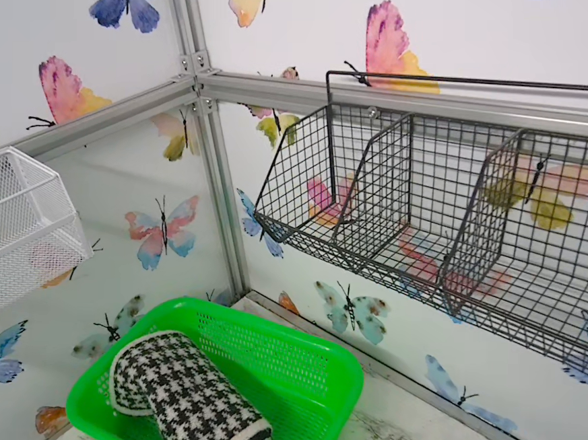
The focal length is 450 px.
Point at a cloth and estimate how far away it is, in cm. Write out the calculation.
Location: (166, 380)
Edges: (161, 436), (221, 373)
Apparent size = sqrt((221 - 161)^2 + (436 - 373)^2) = 87 px
Real size: about 11.3 cm
Depth = focal length * real size / apparent size = 450 * 11.3 / 87 = 58.4 cm
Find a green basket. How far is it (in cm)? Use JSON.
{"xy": [291, 371], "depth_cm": 68.8}
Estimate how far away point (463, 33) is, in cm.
43.6
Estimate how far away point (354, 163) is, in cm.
55.8
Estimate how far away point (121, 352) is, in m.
0.664
